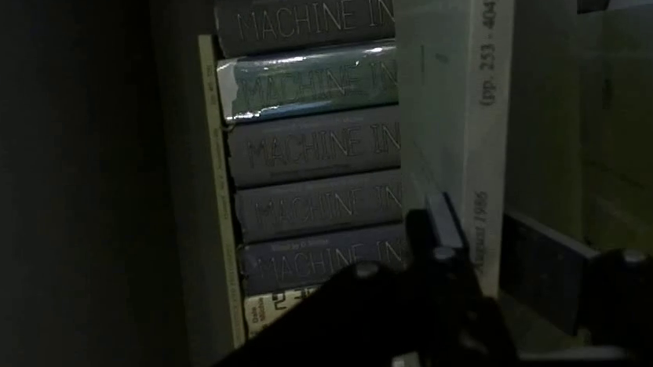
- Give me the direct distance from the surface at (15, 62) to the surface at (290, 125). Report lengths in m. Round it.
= 0.16
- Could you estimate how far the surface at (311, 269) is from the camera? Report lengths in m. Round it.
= 0.39
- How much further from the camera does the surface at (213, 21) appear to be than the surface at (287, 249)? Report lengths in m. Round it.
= 0.12
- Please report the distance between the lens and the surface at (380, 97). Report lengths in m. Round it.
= 0.35
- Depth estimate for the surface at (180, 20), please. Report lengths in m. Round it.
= 0.51
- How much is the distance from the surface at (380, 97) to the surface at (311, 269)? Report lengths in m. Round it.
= 0.13
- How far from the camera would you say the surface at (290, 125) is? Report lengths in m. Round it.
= 0.36
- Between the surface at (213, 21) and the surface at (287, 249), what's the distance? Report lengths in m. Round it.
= 0.25
